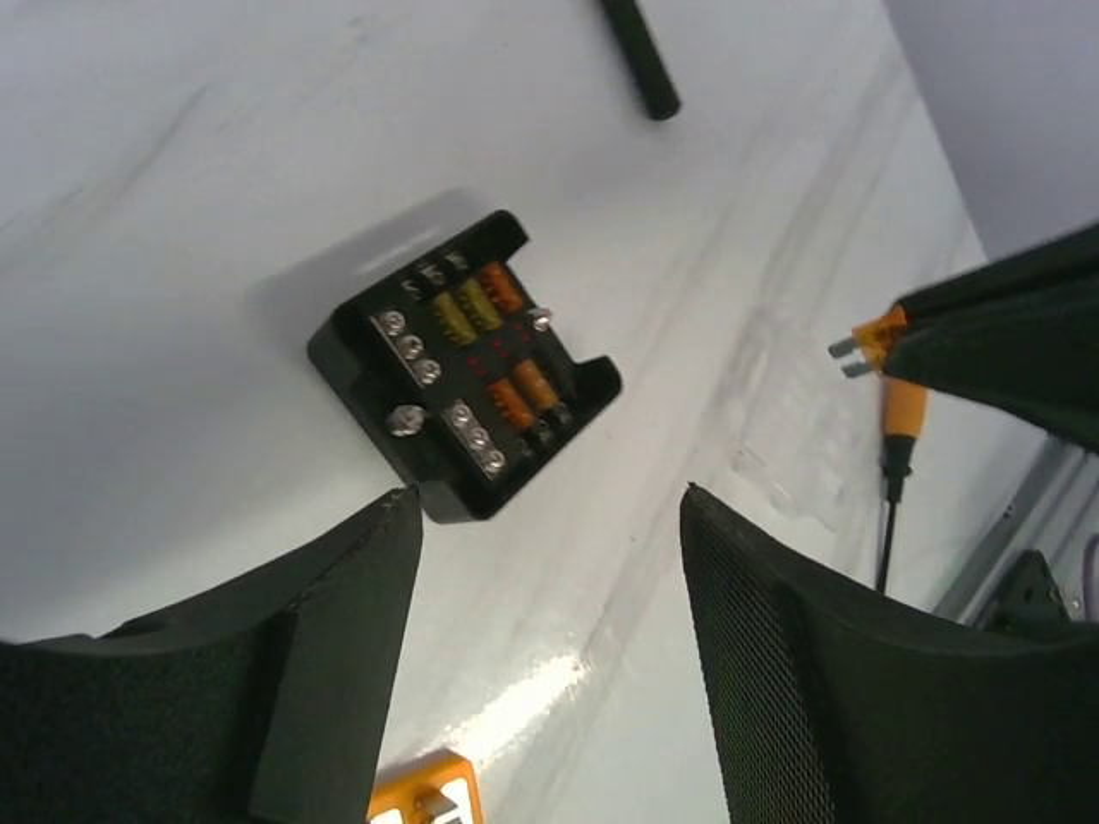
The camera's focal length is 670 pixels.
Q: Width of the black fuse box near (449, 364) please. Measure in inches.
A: Approximately 3.3 in.
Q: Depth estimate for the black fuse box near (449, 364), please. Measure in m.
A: I'd say 0.237 m.
